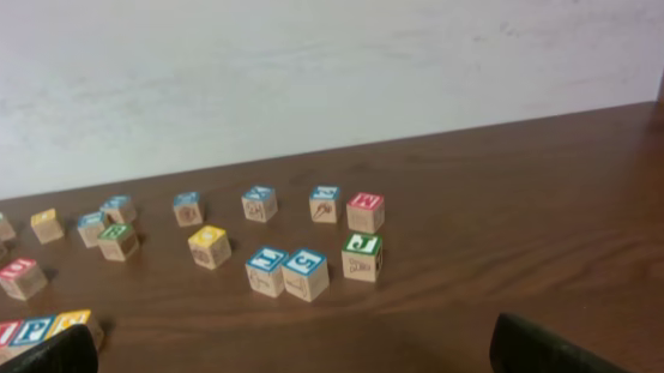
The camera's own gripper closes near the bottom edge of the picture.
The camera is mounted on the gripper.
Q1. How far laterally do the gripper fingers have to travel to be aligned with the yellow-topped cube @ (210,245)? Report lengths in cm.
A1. My estimate is 7.5cm left.

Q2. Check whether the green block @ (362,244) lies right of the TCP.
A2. yes

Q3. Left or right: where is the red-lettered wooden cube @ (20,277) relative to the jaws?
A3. Left, I think.

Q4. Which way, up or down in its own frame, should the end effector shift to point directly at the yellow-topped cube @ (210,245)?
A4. In the tool frame, pointing straight at the yellow-topped cube @ (210,245) requires the gripper to move down.

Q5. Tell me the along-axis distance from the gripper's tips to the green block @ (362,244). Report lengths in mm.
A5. Approx. 232mm.

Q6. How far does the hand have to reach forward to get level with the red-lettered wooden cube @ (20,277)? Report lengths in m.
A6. Estimated 0.257m.

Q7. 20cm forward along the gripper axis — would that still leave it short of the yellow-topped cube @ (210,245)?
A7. yes

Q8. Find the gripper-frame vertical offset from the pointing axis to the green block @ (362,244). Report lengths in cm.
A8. The TCP, moving up or down in the gripper's frame to center on the green block @ (362,244), needs to go 9.7cm down.

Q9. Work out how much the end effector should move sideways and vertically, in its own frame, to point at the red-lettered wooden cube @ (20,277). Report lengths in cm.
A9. It's 27.1cm left and 15.1cm down in the gripper's frame.

